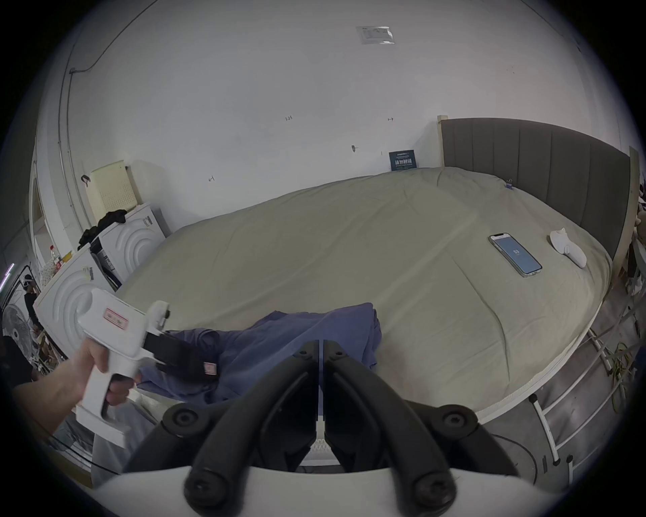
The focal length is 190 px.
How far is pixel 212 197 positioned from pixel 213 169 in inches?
8.28

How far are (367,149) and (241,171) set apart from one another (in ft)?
2.720

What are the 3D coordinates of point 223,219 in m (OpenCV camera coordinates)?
(-0.591, -0.231, 1.020)

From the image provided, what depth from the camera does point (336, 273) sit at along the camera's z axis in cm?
37.6

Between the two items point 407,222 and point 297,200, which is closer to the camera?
point 407,222

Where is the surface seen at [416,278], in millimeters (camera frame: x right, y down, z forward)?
(164, 34, 309)

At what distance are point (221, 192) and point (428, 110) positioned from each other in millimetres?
1523

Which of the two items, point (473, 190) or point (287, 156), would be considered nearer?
point (473, 190)

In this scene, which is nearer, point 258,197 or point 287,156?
point 287,156

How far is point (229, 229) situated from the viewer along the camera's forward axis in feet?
2.624

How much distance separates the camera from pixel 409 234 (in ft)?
1.386

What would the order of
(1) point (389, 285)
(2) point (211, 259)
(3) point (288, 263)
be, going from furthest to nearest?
1. (2) point (211, 259)
2. (3) point (288, 263)
3. (1) point (389, 285)

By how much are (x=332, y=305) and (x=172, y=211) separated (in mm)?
1636

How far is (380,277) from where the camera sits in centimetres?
33.6

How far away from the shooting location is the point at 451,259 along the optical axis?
1.054 feet

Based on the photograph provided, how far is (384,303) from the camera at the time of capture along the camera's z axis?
0.287 meters

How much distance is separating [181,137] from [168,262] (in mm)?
952

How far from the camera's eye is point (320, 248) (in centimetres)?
46.6

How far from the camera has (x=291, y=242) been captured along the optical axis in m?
0.527

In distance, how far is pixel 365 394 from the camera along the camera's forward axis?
0.056 m

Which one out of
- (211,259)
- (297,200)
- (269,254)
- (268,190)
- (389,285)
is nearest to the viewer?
(389,285)

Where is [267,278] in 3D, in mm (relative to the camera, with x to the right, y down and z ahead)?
(-123, 44, 413)

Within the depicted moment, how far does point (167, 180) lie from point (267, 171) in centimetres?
86.3
